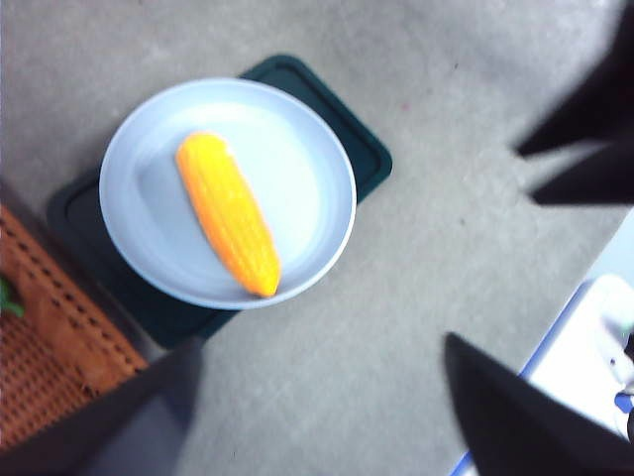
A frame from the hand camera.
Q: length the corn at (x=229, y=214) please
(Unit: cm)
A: About 14.8 cm, I think.
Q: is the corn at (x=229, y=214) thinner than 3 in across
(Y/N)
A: Y
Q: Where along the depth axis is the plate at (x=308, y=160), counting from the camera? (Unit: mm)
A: Roughly 414 mm from the viewpoint.
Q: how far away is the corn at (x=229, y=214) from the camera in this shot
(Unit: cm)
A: Looks like 34.9 cm.
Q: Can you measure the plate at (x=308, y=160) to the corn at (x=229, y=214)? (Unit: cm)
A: Estimated: 10.3 cm.
